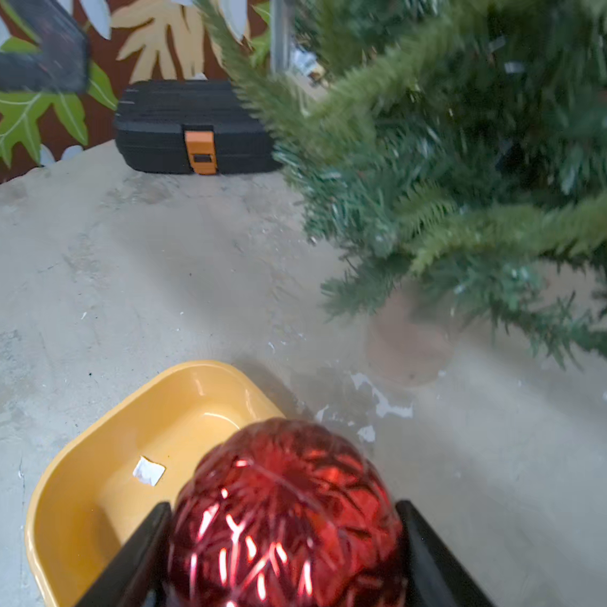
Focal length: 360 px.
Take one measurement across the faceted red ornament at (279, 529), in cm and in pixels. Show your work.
Physical span ≈ 5.0 cm
Edge pixels: (173, 529), (402, 529)
Span in the image = 402 - 173 = 229 px
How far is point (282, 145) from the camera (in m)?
0.20
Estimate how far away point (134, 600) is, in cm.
6.3
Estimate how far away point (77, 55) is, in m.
0.11
